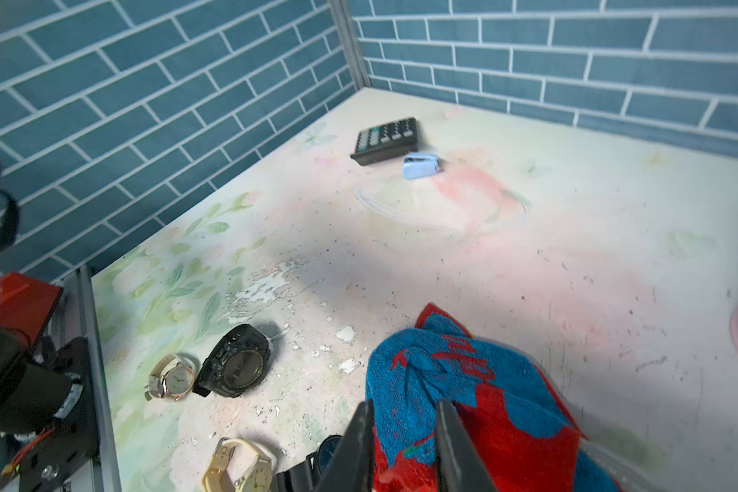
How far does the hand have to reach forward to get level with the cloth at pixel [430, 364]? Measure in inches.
Around 4.6 in forward.
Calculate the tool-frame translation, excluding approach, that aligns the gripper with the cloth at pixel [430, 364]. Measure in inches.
To line the gripper up with the cloth at pixel [430, 364] in its own frame, it should move 1.1 in to the right and 4.1 in down.
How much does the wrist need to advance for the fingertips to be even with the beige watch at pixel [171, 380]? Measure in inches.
Looks like 6.2 in.
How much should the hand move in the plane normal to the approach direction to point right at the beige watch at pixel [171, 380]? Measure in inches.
Move the gripper 10.1 in to the left and 6.9 in down.
